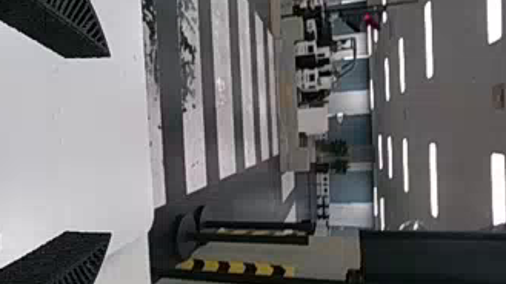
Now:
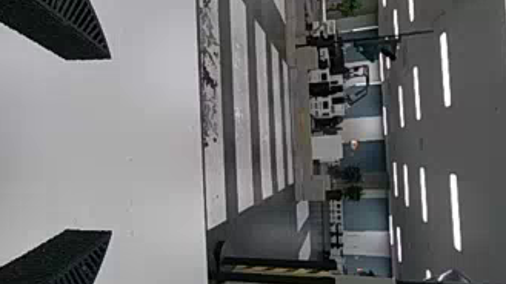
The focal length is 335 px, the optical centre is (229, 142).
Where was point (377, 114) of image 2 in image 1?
[364, 88]
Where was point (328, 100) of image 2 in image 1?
[314, 73]
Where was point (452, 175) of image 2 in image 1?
[432, 144]
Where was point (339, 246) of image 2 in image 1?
[325, 217]
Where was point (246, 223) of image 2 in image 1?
[228, 190]
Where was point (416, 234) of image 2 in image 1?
[397, 203]
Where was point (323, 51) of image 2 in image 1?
[310, 22]
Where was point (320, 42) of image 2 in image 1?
[307, 13]
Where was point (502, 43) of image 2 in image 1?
[481, 11]
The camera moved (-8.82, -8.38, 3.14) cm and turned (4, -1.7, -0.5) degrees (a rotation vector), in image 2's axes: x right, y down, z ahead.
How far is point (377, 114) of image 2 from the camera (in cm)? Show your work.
Same point in image 1: (364, 88)
Lens distortion: small
Corrected for the turn = (364, 88) rotated by (-4, 1.7, 0.5) degrees = (375, 112)
Shift in x = 375 - 377 = -2 px, too small to triangulate
Depth by eye ~ 1337.6 cm
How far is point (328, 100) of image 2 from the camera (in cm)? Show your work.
Same point in image 1: (314, 73)
Lens distortion: small
Corrected for the turn = (314, 73) rotated by (-4, 1.7, 0.5) degrees = (324, 97)
Shift in x = 324 - 328 = -4 px, too small to triangulate
Depth by eye ~ 890.5 cm
